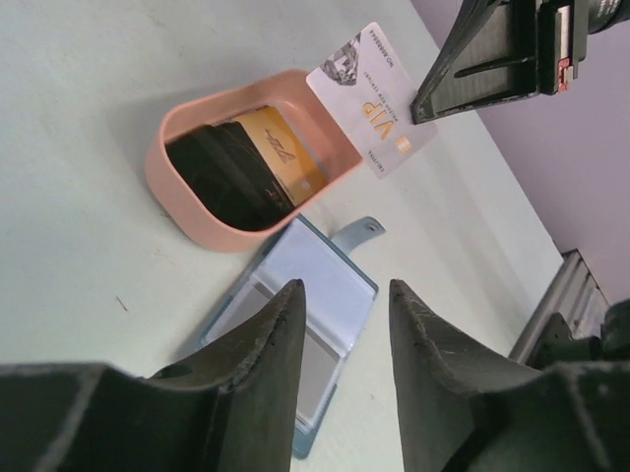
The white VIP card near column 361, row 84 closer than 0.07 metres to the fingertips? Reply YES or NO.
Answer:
NO
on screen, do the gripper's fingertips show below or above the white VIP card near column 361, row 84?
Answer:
below
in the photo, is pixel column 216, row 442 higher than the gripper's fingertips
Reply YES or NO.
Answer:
NO
